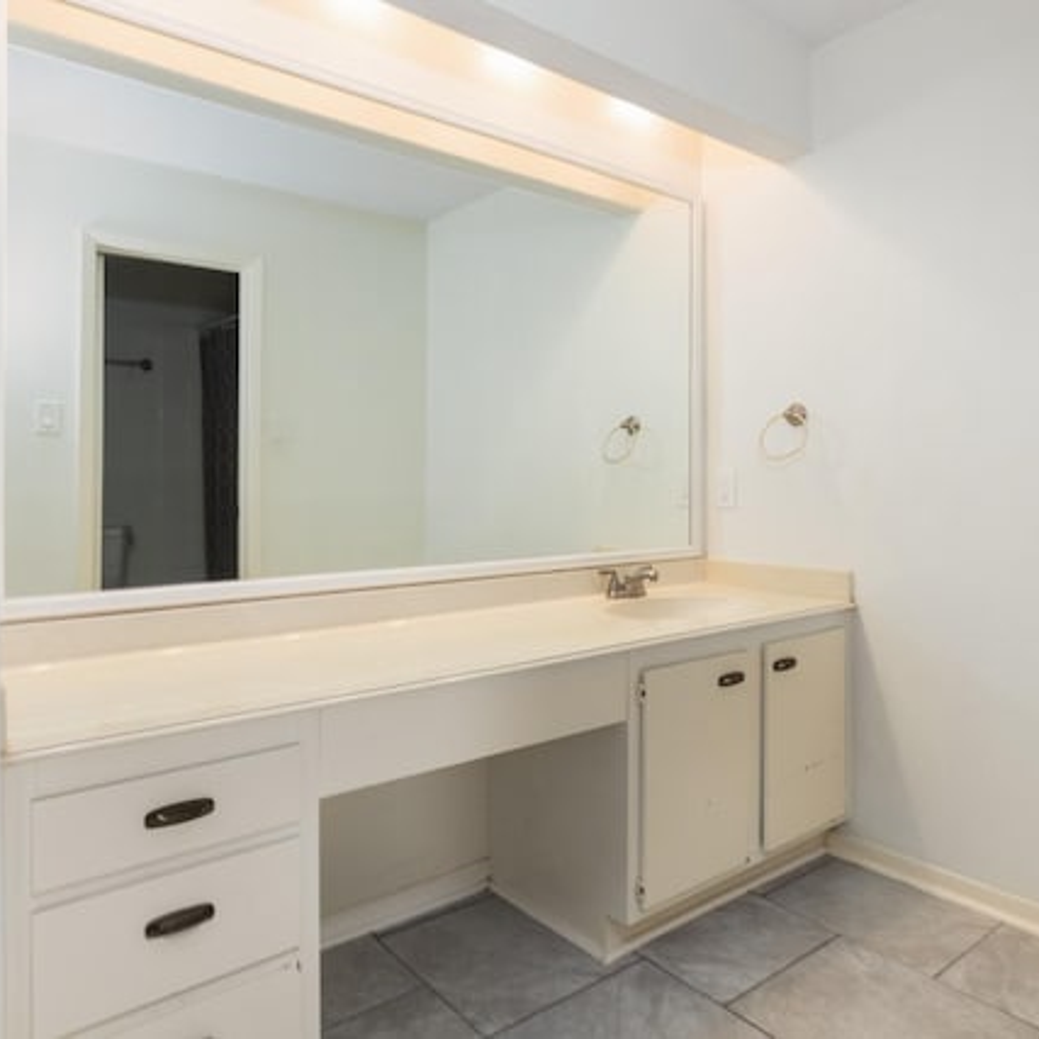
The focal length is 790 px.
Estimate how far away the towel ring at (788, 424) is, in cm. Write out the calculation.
Edge pixels: (787, 405), (787, 460)
True size ≈ 18.0 cm
Apparent size = 460 − 405 = 55 px
Distance from the camera = focal length × true size ÷ apparent size = 790 × 18.0 ÷ 55 = 258.5 cm
